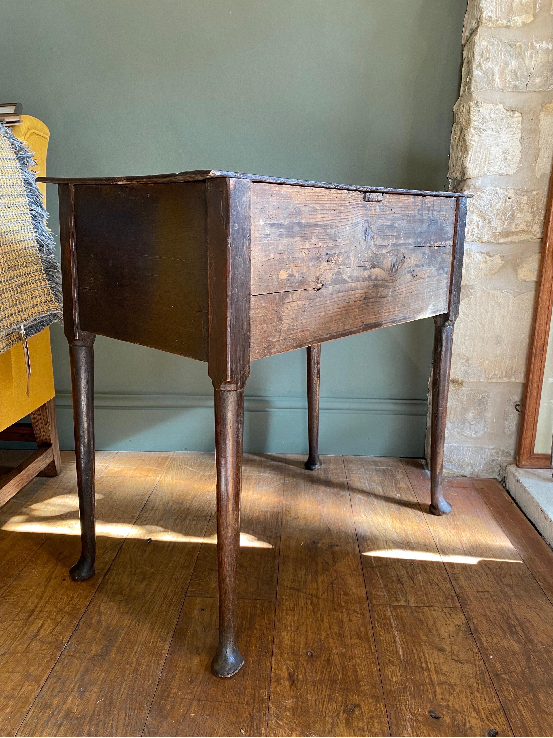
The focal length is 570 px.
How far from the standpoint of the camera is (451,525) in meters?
1.42

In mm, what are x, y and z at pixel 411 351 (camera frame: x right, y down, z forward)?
(412, -55, 1756)

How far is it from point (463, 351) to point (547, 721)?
3.09 feet

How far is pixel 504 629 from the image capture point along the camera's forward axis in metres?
1.06

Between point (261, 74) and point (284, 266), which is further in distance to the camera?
point (261, 74)

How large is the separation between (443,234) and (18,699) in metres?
1.18

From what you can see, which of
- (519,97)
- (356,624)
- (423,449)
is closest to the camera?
(356,624)

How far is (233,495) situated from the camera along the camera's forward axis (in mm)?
905

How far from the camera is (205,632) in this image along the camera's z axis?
103 cm

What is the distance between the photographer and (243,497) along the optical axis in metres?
1.54

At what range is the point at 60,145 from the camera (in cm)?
167

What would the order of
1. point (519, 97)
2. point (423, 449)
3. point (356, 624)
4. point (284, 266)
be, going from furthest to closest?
point (423, 449) > point (519, 97) > point (356, 624) > point (284, 266)

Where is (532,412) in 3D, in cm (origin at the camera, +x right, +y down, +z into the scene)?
(71, 12, 160)

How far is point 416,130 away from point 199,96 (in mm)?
616

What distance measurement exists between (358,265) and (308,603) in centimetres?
65

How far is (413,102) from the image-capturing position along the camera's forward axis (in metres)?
1.60

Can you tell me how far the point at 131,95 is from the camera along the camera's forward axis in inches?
63.9

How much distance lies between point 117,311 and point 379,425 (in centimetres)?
104

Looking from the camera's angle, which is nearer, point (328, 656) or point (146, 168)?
point (328, 656)

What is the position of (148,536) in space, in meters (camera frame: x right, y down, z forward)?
(-0.30, 0.39, 1.35)

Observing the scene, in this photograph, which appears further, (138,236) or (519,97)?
(519,97)

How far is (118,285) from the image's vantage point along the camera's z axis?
99cm

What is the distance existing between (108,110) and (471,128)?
1002 mm
